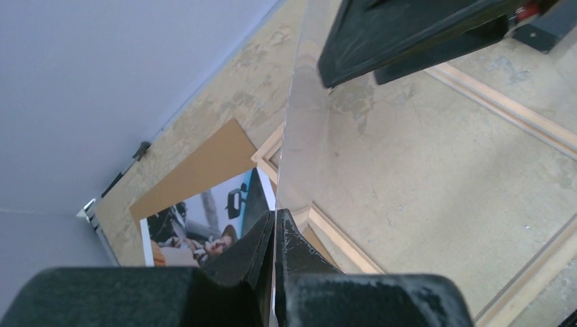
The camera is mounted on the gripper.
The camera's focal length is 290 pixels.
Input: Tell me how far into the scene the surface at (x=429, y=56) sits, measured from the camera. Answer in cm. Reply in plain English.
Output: In this image, the depth of the surface at (x=429, y=56) is roughly 19.2 cm.
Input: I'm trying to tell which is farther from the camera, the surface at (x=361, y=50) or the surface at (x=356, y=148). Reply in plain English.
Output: Of the two, the surface at (x=361, y=50) and the surface at (x=356, y=148), the farther is the surface at (x=356, y=148).
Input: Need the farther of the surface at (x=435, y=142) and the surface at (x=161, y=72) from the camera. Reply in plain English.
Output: Of the pair the surface at (x=435, y=142) and the surface at (x=161, y=72), the one farther out is the surface at (x=161, y=72).
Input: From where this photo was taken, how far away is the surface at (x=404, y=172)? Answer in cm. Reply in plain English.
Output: From the lens, the surface at (x=404, y=172) is about 46.7 cm away.
